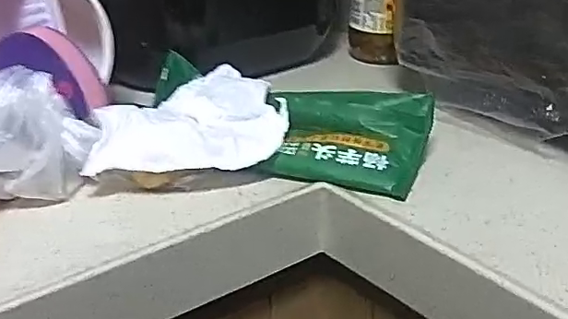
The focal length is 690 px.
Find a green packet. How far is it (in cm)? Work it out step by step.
Pixel: (350, 138)
Opposite edges: (289, 122), (425, 148)
Apparent size = √((425 - 289)² + (148 - 122)²) = 138 px
Physical size ≈ 10.0 cm
Distance from the camera = focal length · physical size / apparent size = 690 · 10.0 / 138 = 50.0 cm
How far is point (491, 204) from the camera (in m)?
0.432
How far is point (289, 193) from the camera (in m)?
0.455
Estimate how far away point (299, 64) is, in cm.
69.1
